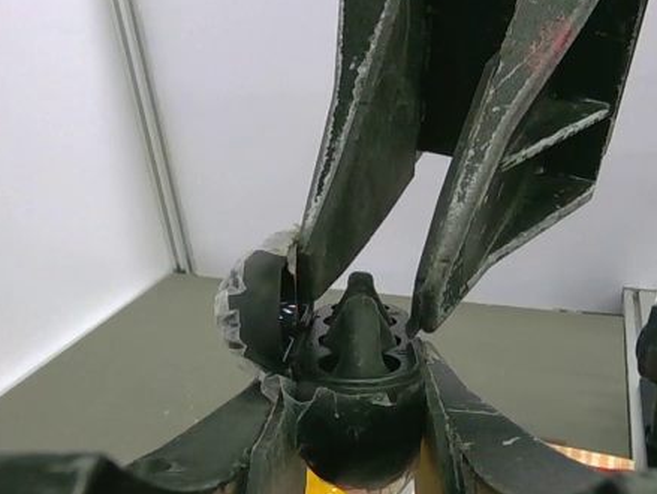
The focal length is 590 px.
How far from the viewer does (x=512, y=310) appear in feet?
2.555

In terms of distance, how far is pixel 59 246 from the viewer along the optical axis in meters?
0.838

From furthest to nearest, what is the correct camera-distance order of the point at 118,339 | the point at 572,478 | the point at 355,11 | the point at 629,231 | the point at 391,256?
1. the point at 391,256
2. the point at 118,339
3. the point at 629,231
4. the point at 355,11
5. the point at 572,478

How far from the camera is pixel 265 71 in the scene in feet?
2.854

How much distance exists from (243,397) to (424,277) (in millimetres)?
41

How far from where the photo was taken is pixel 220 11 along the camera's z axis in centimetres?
86.2

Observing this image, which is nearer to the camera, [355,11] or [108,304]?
[355,11]

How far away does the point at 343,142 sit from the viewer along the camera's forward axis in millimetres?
127

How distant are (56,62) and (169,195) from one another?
0.271m

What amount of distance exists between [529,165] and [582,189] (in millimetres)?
20

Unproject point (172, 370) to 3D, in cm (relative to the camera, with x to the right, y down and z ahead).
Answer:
(-19.5, 15.5, 73.4)

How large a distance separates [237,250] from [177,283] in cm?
11.4

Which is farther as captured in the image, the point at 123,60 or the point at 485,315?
the point at 123,60

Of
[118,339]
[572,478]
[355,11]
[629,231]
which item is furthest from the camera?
[118,339]

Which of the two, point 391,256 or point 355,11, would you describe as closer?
point 355,11

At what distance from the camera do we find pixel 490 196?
0.400ft

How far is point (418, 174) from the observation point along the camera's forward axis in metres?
0.831

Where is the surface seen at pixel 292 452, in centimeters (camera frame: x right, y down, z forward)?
(-0.6, 3.4, 9.6)

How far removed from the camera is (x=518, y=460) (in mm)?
75

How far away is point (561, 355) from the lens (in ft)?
2.195

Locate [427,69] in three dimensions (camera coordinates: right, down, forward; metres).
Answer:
(0.028, -0.050, 0.166)
